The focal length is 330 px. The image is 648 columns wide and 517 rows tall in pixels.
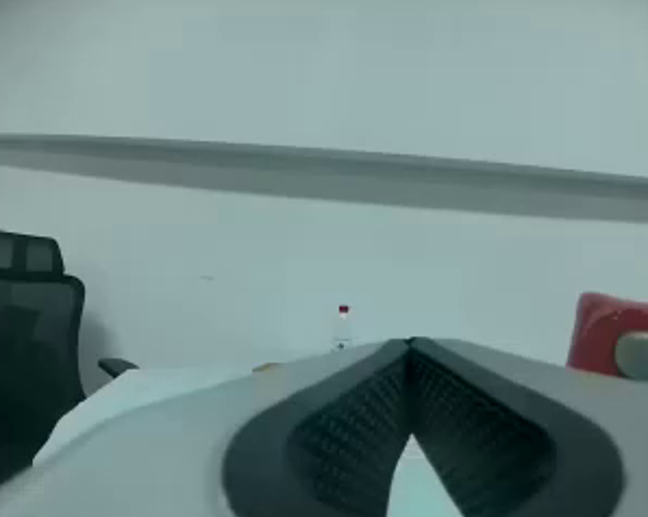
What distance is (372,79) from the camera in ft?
3.388

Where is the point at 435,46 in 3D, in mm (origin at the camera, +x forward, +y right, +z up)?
(980, 388, 769)

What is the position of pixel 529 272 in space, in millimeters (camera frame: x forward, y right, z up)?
(1088, 758, -81)

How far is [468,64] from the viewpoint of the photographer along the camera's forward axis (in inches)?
37.73

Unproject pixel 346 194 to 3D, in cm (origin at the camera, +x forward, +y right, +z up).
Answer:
(121.6, 8.2, 23.9)

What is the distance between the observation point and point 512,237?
3.601ft

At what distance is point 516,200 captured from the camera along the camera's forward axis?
42.94 inches

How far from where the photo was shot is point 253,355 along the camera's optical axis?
1.292m

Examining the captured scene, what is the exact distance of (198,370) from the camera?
1011mm

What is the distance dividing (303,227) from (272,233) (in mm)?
121

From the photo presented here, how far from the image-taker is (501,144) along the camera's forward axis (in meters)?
0.951

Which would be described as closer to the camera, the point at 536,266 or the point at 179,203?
the point at 536,266

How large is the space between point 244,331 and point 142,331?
0.478m

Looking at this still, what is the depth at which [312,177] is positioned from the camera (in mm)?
1240

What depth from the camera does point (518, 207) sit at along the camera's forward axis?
1090 mm

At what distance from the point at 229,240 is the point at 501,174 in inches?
42.90

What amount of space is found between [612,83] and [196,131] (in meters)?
1.636

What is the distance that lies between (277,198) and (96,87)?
101.2cm

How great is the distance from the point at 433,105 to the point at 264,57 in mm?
674

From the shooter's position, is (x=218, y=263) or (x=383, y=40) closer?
(x=383, y=40)

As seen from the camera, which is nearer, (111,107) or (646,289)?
(646,289)
